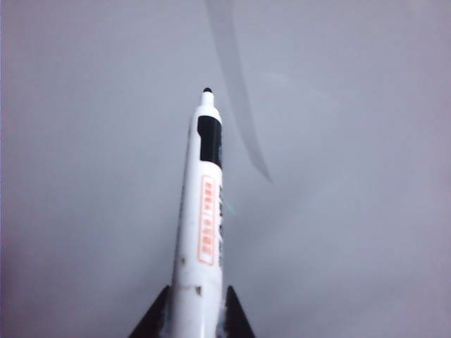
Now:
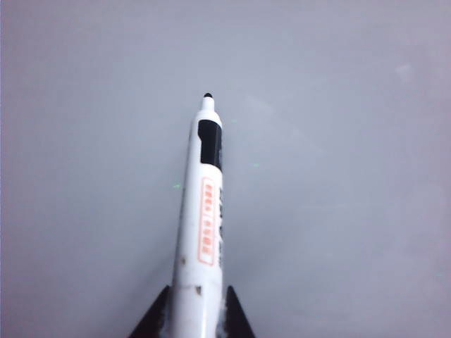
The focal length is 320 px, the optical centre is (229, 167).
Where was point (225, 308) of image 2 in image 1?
on the gripper
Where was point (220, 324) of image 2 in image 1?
on the gripper
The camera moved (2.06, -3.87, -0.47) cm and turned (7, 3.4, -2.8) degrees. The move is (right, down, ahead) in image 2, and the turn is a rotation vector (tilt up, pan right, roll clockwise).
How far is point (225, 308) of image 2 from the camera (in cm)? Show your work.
Same point in image 1: it moves with the camera, so can't triangulate
Depth by eye ≈ 8.5 cm
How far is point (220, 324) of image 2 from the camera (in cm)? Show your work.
Same point in image 1: it moves with the camera, so can't triangulate
Depth by eye ≈ 7.9 cm
